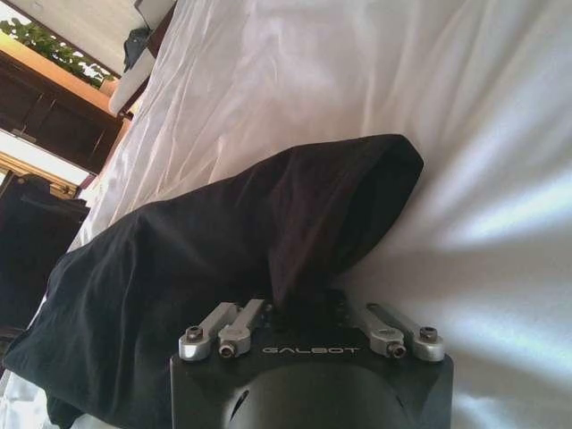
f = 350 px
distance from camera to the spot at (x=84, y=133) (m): 4.48
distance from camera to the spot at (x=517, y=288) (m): 0.13
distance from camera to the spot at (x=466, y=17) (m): 0.20
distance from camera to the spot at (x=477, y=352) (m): 0.14
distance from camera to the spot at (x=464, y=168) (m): 0.16
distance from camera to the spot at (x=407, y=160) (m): 0.18
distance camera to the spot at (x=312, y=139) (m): 0.26
